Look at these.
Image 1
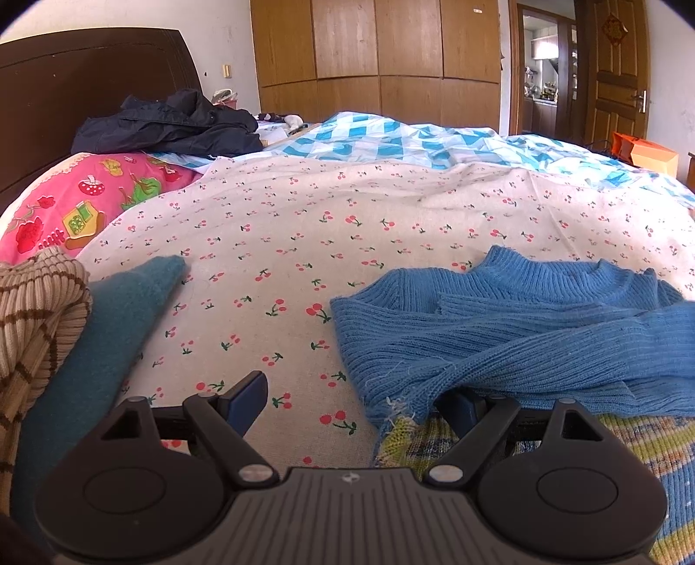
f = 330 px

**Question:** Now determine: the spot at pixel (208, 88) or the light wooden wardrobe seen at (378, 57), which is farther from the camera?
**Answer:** the light wooden wardrobe seen at (378, 57)

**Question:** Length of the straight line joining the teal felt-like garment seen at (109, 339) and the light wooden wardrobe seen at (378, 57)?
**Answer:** 2174 mm

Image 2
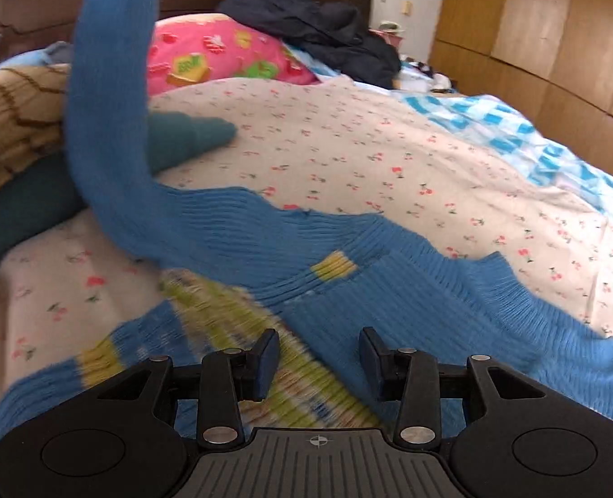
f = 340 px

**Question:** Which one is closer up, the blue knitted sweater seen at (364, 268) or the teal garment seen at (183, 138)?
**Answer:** the blue knitted sweater

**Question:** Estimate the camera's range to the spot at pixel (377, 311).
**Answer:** 171 mm

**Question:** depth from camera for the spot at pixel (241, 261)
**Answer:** 194 mm

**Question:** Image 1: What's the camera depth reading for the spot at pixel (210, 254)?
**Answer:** 289 mm

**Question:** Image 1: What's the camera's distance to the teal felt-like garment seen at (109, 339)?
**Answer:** 168 mm

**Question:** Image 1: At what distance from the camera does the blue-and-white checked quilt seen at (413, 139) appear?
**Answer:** 732 mm

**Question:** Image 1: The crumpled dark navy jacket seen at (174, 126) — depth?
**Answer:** 521 mm

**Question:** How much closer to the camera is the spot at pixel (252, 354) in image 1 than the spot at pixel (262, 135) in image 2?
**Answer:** 164 mm

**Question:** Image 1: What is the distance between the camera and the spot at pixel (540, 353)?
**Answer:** 136 mm

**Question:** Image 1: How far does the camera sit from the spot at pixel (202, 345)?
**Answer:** 198 mm

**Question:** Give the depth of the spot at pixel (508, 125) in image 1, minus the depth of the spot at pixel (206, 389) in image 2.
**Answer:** 2039 mm

